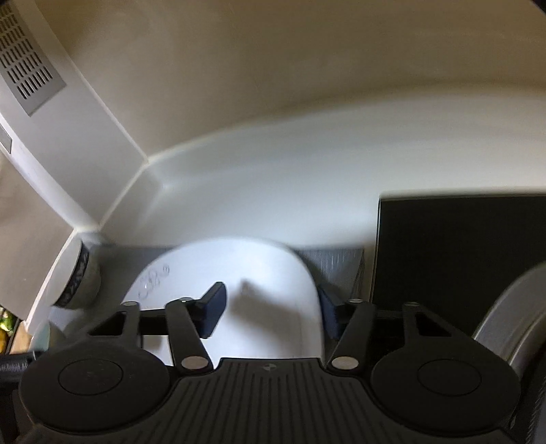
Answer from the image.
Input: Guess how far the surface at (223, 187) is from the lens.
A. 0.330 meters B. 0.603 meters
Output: A.
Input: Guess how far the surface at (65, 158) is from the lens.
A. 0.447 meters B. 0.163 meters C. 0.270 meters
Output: C.
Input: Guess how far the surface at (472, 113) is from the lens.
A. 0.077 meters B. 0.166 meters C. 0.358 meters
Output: B.
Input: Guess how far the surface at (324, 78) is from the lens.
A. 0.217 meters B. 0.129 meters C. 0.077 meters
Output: A.
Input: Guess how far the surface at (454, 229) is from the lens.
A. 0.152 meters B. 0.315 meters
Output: A.
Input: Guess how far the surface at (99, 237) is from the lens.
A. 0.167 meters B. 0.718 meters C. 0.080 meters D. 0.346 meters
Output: D.
